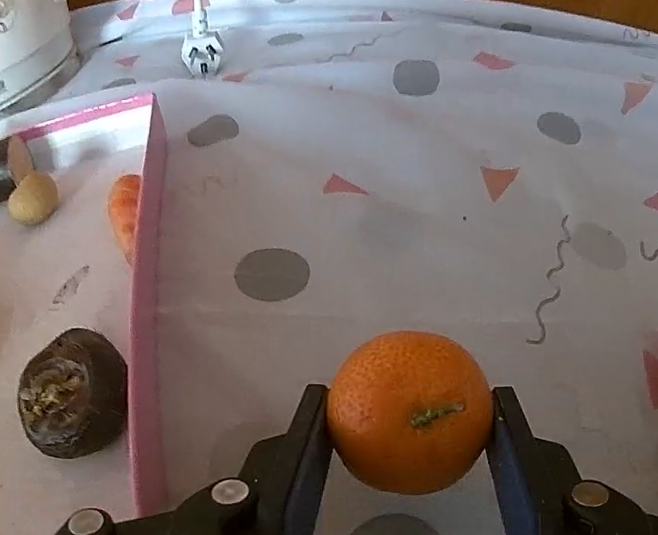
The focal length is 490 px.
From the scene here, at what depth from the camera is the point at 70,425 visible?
0.420 feet

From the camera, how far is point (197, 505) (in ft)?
0.24

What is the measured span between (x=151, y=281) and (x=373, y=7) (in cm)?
32.7

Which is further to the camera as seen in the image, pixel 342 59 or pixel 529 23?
pixel 529 23

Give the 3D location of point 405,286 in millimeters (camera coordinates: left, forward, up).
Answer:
(-30, 189, -8)

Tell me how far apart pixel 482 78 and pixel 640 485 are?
0.841 feet

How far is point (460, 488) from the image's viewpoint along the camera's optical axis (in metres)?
0.13

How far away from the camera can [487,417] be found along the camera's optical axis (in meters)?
0.10

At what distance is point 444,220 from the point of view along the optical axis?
0.717 feet

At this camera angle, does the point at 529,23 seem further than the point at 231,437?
Yes

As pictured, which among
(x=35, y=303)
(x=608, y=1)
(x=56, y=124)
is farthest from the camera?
(x=608, y=1)

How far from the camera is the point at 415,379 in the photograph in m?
0.10

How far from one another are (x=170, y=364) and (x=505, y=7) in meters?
0.41

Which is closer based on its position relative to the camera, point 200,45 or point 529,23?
point 200,45

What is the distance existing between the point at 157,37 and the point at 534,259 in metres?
0.38

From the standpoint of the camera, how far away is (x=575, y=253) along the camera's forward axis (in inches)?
8.01

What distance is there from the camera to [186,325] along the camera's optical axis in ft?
0.58

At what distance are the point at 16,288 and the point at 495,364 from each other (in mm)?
208

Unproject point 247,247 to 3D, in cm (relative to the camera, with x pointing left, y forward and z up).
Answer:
(3.4, 20.4, 0.8)

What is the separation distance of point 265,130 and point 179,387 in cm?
15.7

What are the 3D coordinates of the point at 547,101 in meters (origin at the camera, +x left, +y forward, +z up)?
(-0.143, 0.291, 0.112)

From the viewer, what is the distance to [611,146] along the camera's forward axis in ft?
0.88

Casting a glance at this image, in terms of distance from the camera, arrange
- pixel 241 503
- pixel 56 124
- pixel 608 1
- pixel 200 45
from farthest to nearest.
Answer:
pixel 608 1 > pixel 200 45 > pixel 56 124 > pixel 241 503
